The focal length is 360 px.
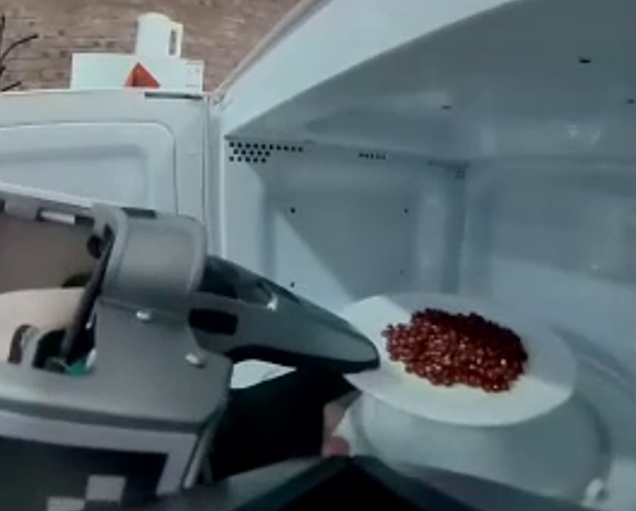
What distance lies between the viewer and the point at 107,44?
1.542 metres

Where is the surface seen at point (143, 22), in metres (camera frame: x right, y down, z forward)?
(-0.686, -0.905, 1.228)

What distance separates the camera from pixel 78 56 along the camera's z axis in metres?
1.072

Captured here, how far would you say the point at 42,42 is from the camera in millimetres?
1401

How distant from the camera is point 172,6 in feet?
5.363

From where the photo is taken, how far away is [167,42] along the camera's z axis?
4.244 ft

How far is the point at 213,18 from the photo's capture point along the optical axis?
5.690ft

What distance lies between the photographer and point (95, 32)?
150.5 cm

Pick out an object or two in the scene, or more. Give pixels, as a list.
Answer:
- plate (523, 382)
- food (456, 348)

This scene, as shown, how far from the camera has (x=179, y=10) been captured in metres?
1.656
